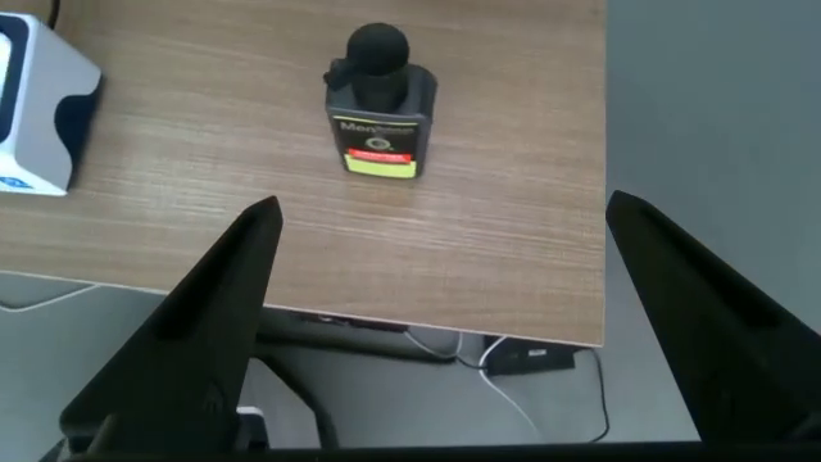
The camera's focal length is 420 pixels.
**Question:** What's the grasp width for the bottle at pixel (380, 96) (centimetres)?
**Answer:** about 6.1 centimetres

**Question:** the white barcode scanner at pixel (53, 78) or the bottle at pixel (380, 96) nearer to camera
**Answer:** the bottle

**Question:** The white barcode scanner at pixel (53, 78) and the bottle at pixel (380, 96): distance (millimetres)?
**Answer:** about 250 millimetres

